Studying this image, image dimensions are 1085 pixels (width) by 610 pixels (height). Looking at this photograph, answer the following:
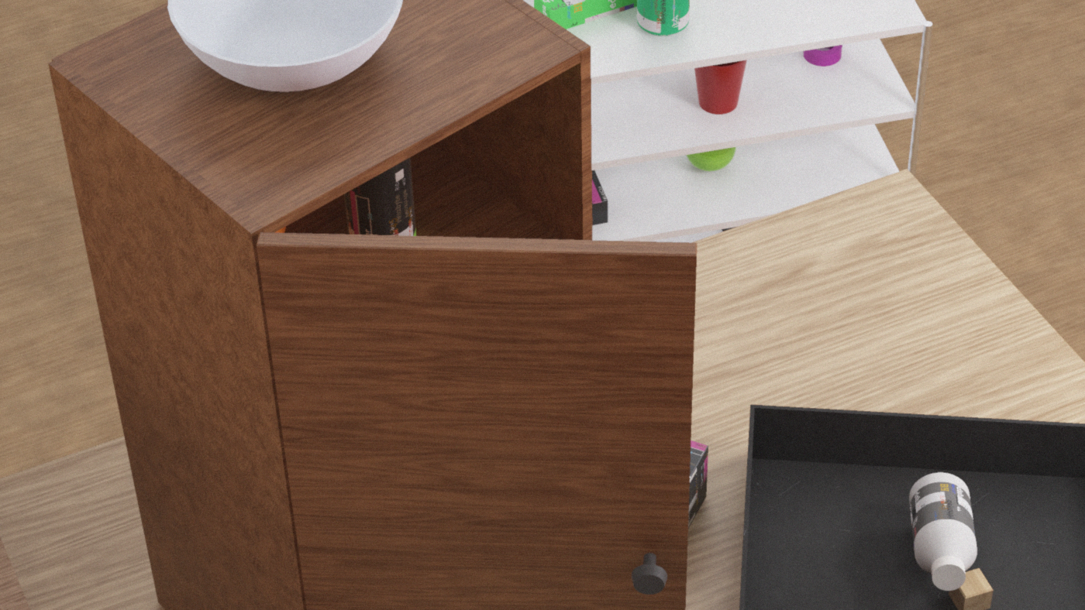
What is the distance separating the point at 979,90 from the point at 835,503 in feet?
6.258

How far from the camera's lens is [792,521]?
231.9 centimetres

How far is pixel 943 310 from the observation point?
253.2cm

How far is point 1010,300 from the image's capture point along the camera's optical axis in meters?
2.540

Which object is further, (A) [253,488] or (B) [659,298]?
(A) [253,488]

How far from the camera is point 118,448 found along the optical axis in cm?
241.1

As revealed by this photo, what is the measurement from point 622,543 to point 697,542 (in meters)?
0.449

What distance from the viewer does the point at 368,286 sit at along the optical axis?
169.4 cm

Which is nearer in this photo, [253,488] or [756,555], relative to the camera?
[253,488]

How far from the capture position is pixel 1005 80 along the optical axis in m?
4.120

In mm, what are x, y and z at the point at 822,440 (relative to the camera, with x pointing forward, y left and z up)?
(2352, -273, -132)

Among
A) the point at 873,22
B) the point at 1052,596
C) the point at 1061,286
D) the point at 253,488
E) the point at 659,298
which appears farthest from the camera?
the point at 1061,286

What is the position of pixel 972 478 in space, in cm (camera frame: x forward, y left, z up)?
(235.4, -42.0, -17.0)

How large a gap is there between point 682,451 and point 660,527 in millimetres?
87

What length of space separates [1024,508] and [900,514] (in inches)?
4.75

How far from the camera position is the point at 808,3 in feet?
10.173

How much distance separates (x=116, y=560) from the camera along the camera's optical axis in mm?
2305

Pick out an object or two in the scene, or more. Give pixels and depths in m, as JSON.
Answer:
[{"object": "bottle", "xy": [942, 529], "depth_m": 2.202}, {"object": "bowl", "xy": [284, 38], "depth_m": 1.837}]
